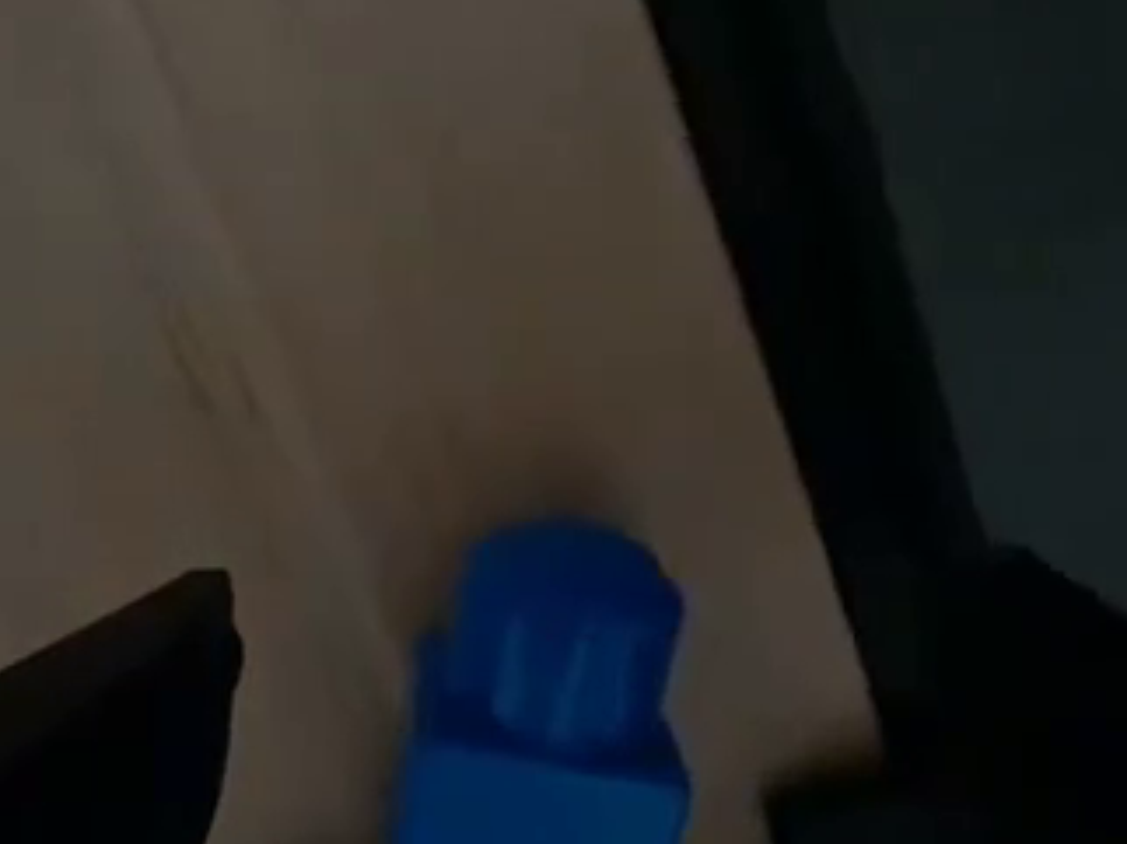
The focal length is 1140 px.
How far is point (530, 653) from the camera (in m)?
0.13
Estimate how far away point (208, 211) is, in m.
0.14
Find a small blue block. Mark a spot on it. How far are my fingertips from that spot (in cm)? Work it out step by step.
Where the fingertips would meet: at (603, 632), depth ≈ 11.0 cm
Small blue block: at (547, 793), depth ≈ 12.6 cm
Ahead = object depth - fingertip depth = 12.6 - 11.0 = 1.6 cm
Right of the fingertips ≈ -0.5 cm
Down from the fingertips ≈ 2.1 cm
Total distance = √(ahead² + right² + down²) = √(1.6² + (-0.5)² + 2.1²) = 2.7 cm
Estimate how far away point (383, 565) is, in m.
0.15
